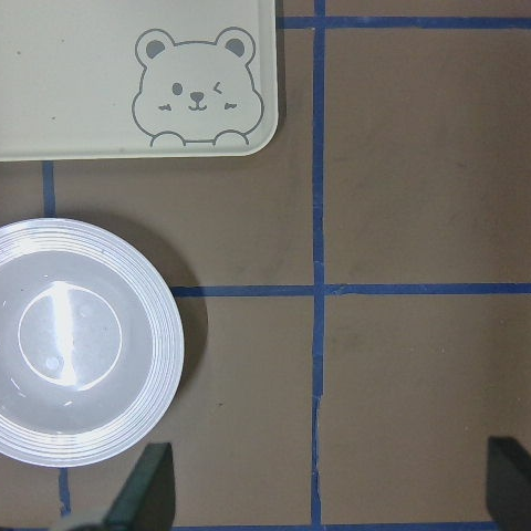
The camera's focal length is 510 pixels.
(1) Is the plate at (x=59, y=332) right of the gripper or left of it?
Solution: Left!
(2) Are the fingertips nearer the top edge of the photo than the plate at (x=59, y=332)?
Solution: No.
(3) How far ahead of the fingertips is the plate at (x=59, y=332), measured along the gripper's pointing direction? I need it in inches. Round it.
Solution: Roughly 12 in ahead of the tips.
